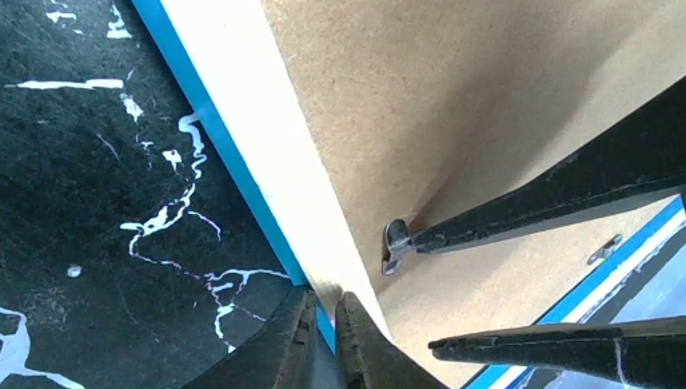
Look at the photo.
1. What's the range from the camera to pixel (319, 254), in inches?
5.8 inches
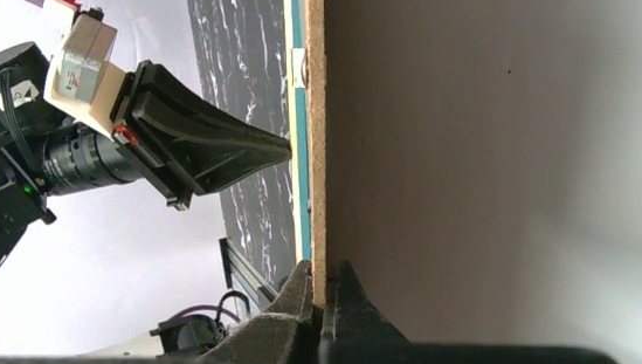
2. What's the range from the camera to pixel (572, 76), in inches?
7.4 inches
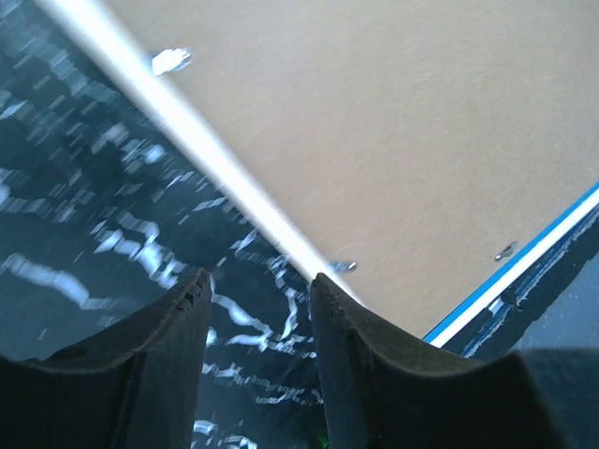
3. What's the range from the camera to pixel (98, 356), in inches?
2.7 inches
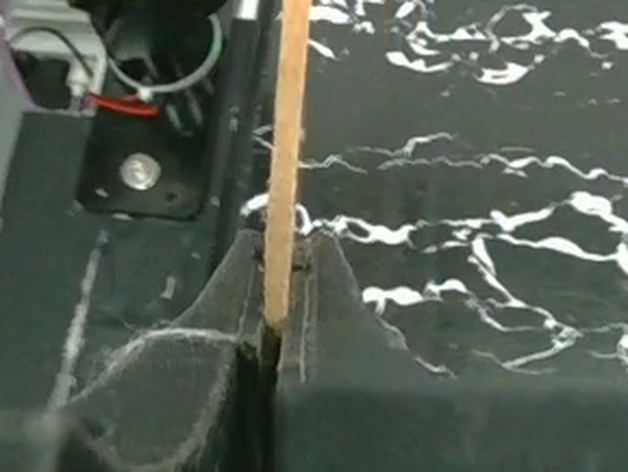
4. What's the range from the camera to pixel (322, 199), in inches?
20.2 inches
